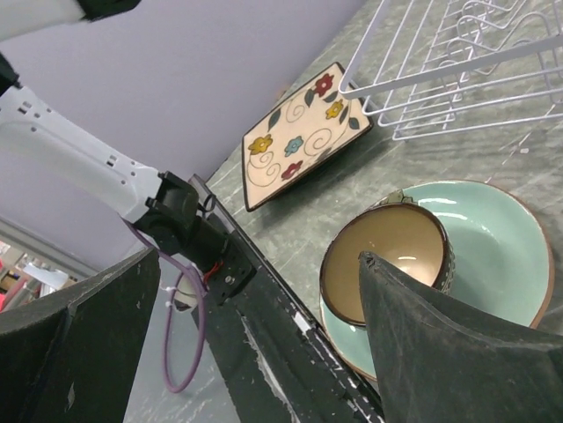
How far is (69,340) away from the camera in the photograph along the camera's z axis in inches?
3.28

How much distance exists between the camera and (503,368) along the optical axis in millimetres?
56

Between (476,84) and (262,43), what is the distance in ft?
1.59

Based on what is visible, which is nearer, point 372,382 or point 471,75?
point 372,382

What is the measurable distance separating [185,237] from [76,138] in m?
0.18

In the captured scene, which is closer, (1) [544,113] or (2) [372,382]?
(2) [372,382]

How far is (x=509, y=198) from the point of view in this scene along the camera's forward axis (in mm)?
319

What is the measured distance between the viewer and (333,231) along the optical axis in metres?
0.47

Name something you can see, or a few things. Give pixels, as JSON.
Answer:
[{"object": "bowl", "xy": [383, 251]}]

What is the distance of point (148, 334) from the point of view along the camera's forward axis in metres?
0.59

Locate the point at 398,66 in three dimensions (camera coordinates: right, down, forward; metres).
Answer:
(0.175, -0.218, 0.577)

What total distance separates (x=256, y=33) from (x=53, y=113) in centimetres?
48.5

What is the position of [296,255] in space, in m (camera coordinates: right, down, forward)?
(0.018, 0.055, 0.484)

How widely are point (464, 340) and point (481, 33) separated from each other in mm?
545

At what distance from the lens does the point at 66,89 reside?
2.215ft

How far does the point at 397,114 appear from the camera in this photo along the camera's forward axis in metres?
0.52

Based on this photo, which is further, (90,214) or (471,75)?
(90,214)

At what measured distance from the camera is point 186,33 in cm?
72.9
